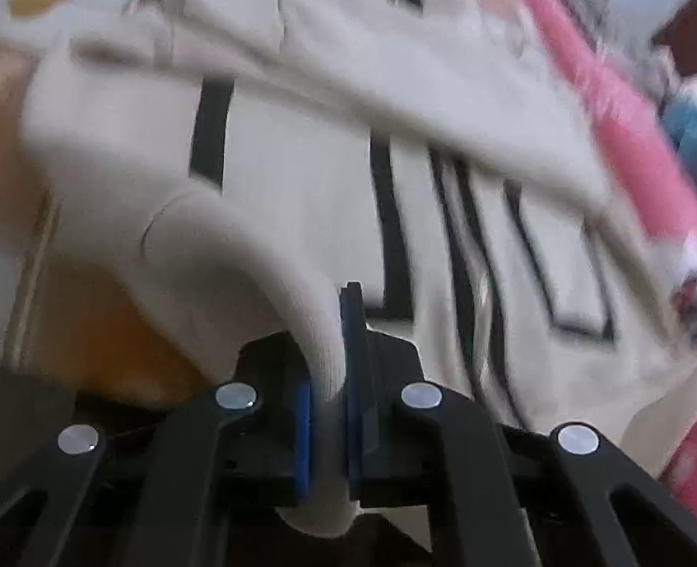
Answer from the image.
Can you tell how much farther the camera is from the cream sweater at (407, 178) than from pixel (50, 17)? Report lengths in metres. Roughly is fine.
0.10 m
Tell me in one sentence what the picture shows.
The picture shows a black gripper holding a fold of a cream-coloured garment with black markings.
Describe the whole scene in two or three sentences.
A black gripper is pinching a fold of cream knit fabric with dark stripes and outlined shapes on it. The fabric spreads across most of the view, with something bright pink along the right side and a brownish-orange surface at the lower left. The image is somewhat blurry.
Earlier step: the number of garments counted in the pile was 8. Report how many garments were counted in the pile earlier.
Earlier, 8 garments were counted in the pile.
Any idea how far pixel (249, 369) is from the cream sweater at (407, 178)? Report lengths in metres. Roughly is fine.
0.23 m
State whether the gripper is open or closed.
Closed on some fabric
